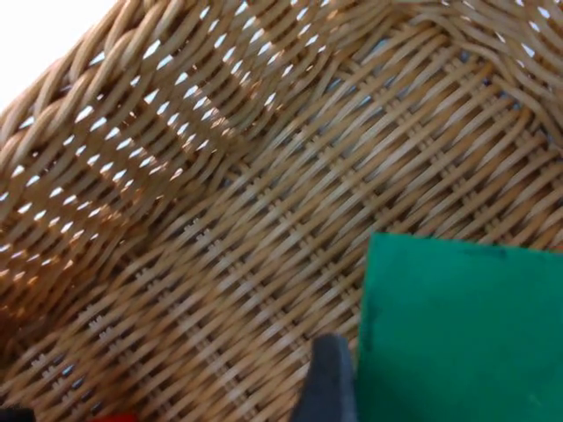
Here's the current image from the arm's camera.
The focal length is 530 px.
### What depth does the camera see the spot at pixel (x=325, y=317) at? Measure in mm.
172

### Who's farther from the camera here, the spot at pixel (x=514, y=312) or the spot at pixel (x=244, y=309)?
spot at pixel (x=244, y=309)

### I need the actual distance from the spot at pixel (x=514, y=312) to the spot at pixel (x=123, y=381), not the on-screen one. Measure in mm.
129

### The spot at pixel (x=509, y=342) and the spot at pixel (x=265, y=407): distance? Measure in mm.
88

